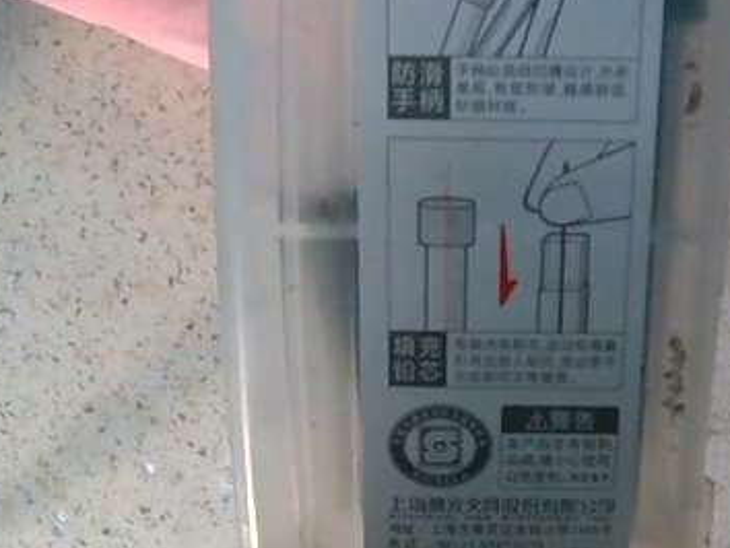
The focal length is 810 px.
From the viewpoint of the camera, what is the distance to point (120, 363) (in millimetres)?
263

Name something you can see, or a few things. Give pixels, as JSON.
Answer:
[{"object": "clear plastic labelled box", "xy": [485, 235]}]

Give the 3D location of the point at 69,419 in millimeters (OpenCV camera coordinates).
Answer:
(-95, 48, 272)

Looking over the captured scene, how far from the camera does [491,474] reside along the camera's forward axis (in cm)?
6.8

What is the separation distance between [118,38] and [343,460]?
0.23 meters

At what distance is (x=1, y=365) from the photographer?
11.27 inches

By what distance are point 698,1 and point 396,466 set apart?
0.147 feet

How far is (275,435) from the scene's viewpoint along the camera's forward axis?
7.4 cm

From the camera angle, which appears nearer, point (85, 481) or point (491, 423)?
point (491, 423)

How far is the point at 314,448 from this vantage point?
0.238 ft

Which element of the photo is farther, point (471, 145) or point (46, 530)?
point (46, 530)

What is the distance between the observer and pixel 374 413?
69mm

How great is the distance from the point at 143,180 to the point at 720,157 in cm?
22.0

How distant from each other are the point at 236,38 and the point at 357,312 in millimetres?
25

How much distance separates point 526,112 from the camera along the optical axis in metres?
0.06

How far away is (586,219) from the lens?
0.06 metres

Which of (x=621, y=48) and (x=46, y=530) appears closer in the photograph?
(x=621, y=48)

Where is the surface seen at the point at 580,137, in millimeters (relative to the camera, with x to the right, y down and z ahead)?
(17, -11, 63)
